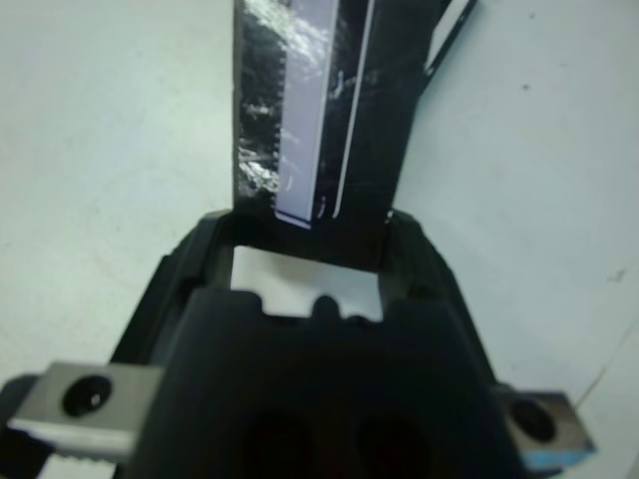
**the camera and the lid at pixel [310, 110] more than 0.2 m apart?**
no

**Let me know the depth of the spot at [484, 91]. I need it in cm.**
roughly 16 cm

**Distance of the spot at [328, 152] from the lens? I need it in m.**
roughly 0.09 m

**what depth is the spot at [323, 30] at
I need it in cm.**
roughly 8 cm

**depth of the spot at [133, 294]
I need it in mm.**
roughly 142 mm

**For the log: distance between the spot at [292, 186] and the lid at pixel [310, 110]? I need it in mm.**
roughly 24 mm

